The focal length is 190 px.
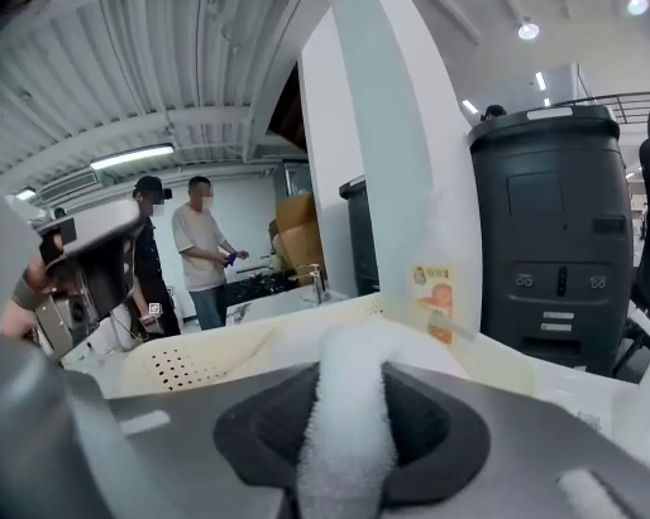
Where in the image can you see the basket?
(195, 355)

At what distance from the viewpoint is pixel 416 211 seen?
0.395m

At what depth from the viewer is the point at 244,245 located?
384.0 centimetres

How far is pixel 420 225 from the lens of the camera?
1.289ft

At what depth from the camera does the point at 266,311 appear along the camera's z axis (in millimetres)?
836

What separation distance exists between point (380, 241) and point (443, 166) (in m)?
0.258

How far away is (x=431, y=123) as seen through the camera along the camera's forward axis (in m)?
0.340

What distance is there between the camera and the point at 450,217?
14.56 inches

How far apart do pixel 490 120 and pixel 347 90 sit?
4.841ft

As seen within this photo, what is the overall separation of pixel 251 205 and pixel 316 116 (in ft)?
9.802

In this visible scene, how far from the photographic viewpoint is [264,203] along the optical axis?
13.065ft

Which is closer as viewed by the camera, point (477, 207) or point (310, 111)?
point (477, 207)

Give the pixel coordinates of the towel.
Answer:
(343, 437)

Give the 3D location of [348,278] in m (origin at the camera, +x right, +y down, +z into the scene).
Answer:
(0.178, 0.146, 1.449)

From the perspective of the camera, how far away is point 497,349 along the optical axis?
7.07 inches

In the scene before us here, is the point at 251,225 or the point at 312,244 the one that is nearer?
the point at 312,244

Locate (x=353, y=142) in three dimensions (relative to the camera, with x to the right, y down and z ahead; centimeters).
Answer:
(20.8, -94.9, 139.4)

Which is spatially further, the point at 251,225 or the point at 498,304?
the point at 251,225

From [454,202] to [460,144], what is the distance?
0.658 ft
